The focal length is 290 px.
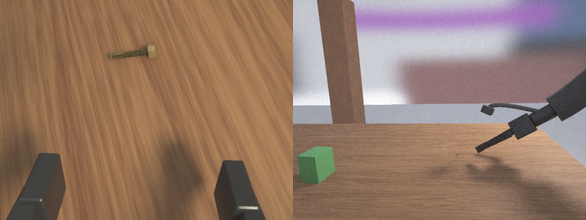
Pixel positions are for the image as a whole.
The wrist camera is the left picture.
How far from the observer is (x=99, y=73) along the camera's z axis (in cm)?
16.1

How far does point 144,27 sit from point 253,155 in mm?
92

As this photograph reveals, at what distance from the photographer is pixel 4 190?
0.486ft

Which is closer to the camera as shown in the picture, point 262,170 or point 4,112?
point 262,170

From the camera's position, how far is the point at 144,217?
130 mm

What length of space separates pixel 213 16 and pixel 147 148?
0.082 m

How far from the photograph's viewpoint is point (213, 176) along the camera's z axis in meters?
0.130

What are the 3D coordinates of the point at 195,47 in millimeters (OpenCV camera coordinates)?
(26, -34, 155)

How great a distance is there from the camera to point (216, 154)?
13.4 cm

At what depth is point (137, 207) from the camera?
0.132 m

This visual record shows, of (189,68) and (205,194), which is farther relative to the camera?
(189,68)

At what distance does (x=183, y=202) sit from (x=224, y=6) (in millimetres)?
108

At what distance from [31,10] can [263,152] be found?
16.5 cm

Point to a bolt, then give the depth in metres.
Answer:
[135,53], 0.156 metres

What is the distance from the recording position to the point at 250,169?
12.8 cm

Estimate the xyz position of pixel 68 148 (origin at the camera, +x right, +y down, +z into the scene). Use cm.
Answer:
(-4.1, 2.0, 14.9)

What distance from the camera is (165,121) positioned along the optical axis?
144 millimetres
